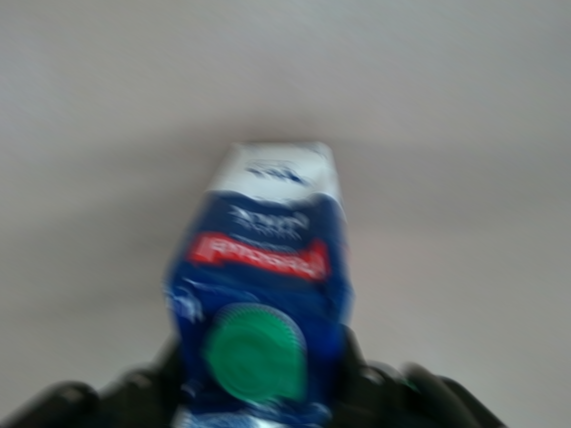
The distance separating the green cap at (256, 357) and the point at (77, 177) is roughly 27.0 centimetres.
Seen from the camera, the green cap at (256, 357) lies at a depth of 11.1 centimetres.
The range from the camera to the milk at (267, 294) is 11.0 centimetres.
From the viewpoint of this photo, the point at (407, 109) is 28.1 centimetres away.
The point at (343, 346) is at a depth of 13.4 centimetres.
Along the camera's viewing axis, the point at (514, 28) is 25.9 centimetres out.
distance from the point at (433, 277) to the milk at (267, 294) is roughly 28.6 centimetres
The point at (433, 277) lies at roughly 34.8 centimetres from the camera.
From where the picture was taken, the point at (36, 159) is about 29.3 centimetres away.
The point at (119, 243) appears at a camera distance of 32.7 centimetres.
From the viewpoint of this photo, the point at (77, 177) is 30.1 centimetres away.
